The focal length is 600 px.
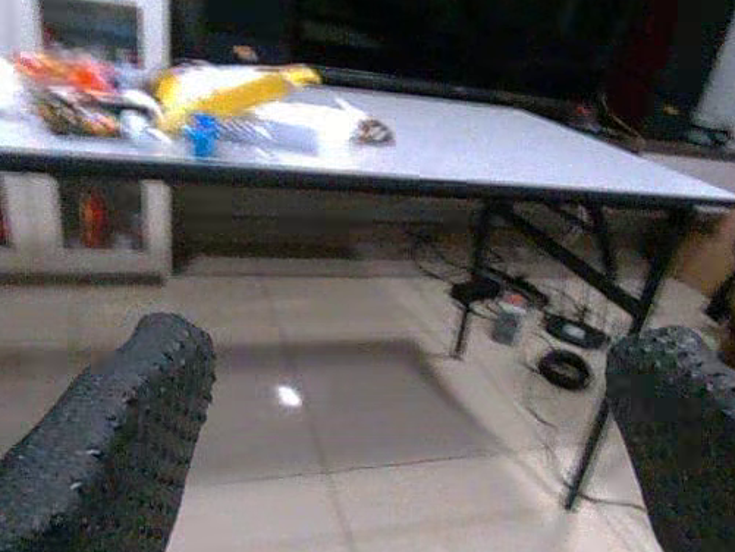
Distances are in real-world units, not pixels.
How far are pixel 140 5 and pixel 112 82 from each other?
868 mm

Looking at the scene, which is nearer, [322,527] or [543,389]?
[322,527]

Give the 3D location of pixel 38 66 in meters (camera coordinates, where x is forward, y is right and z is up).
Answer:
(0.706, -0.385, 0.244)

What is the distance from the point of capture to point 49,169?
606 mm

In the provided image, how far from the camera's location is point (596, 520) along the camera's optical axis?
115.7cm

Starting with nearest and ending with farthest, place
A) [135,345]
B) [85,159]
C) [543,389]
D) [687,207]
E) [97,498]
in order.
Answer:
[97,498] < [135,345] < [85,159] < [687,207] < [543,389]

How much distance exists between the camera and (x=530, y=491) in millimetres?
1207

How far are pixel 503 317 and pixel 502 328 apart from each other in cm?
3.3

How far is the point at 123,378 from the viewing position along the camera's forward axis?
74 millimetres

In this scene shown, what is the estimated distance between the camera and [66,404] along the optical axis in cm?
6.9

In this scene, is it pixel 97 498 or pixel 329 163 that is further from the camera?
pixel 329 163

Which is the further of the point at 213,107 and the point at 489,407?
the point at 489,407

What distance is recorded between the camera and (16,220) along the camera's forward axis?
155.2cm

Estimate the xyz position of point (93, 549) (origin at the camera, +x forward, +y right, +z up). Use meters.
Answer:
(0.060, -0.028, -0.028)

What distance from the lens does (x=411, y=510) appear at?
1.116 m

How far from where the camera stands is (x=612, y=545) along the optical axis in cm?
110.4

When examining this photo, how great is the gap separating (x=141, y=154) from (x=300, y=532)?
71.6cm

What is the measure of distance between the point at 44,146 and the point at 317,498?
2.559 feet

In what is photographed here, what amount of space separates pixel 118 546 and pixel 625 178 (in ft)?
3.168

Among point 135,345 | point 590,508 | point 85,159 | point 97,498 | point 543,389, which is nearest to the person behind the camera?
point 97,498

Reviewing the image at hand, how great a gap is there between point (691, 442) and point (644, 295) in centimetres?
99.8

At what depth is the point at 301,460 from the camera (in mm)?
1197

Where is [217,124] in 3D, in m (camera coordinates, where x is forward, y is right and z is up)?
(0.642, -0.160, 0.161)
